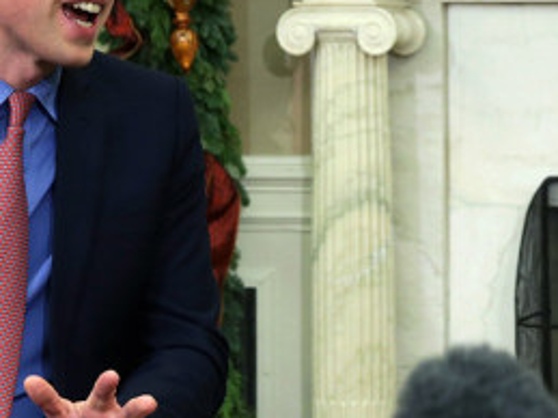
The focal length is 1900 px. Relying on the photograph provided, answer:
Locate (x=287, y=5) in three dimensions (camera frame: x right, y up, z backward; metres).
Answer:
(0.02, 0.45, -4.23)

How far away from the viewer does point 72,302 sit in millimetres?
2381

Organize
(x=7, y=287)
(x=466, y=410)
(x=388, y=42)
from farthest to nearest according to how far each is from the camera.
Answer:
(x=388, y=42) → (x=7, y=287) → (x=466, y=410)

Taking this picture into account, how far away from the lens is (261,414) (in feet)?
14.1

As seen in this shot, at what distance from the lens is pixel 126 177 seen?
246 centimetres

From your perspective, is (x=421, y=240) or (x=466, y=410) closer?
(x=466, y=410)

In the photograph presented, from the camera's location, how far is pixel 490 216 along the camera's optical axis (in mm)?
4157

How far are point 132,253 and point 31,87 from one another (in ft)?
0.85

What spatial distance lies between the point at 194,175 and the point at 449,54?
169cm

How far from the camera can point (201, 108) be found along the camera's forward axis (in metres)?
4.05

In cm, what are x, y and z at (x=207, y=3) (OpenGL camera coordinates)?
(-15, 44, -407)

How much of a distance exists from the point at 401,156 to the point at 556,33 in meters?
0.43

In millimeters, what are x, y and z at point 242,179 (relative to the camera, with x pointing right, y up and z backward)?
(-80, 64, -4227)

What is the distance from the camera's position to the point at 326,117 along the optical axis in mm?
4009

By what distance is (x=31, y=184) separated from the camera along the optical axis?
8.05 feet

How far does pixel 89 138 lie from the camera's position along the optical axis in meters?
2.45

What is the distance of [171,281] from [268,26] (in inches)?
71.3

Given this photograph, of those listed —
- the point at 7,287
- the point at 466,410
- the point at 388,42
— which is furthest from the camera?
the point at 388,42

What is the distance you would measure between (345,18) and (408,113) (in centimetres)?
30

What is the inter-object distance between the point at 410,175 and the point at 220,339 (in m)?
1.74

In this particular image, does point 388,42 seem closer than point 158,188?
No

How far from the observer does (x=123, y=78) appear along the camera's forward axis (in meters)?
2.56

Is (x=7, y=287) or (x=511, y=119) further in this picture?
(x=511, y=119)
